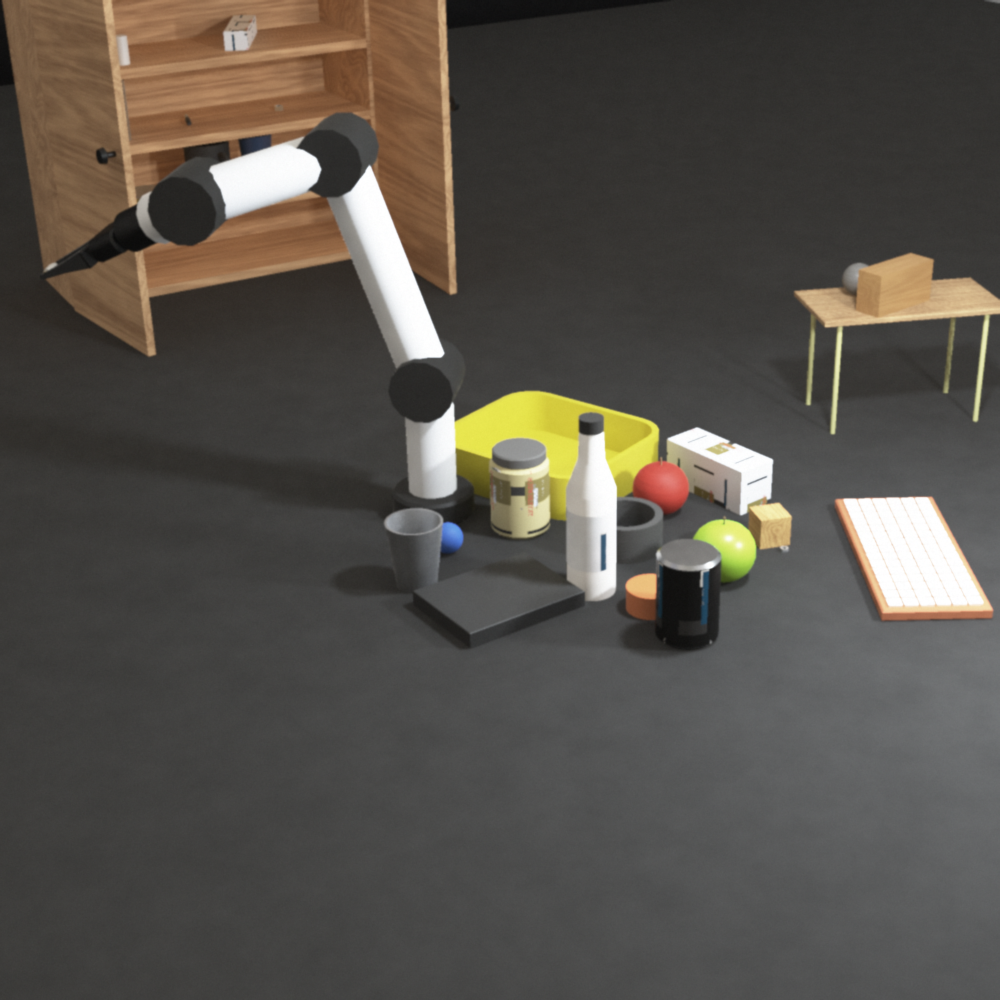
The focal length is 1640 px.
- Estimate the camera's range to the jar @ (519,488). Give it in meters. Digits only.
= 2.10
- Of the cup @ (414,547) and the spot at pixel (0,267), which sits deeper in the scene?
= spot at pixel (0,267)
- what is distance of the spot at pixel (461,455) to the camera
Give it in meters. Digits only.
= 2.26
- Tell me if the box @ (498,599) is beyond 4 metres from the camera. (Y/N)
= N
- Let me check the distance from the cup @ (414,547) to the box @ (498,599). Give it in meters. Digits only.
= 0.12
- The cube @ (769,525): less than 4 metres from camera? (Y/N)
= Y
- Checking: how far is the spot at pixel (730,21) from my camera right now? Give it in meters. Digits only.
= 5.44
- depth of the spot at pixel (554,31)
Give it in meters. Digits only.
= 5.35
